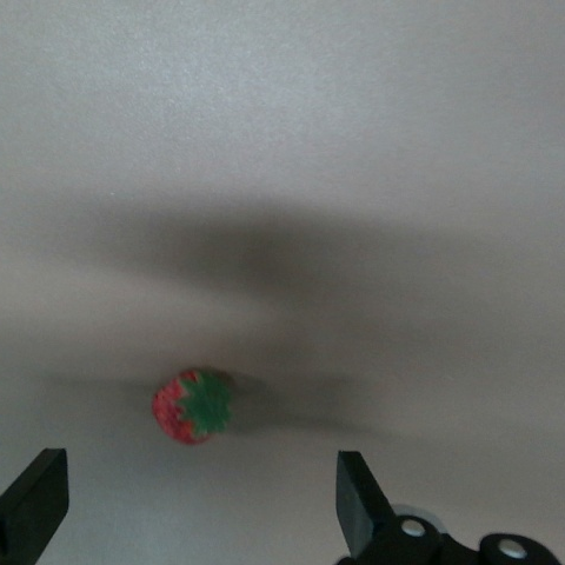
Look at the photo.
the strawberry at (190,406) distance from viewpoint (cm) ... 20.3
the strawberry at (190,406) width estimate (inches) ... 1.4
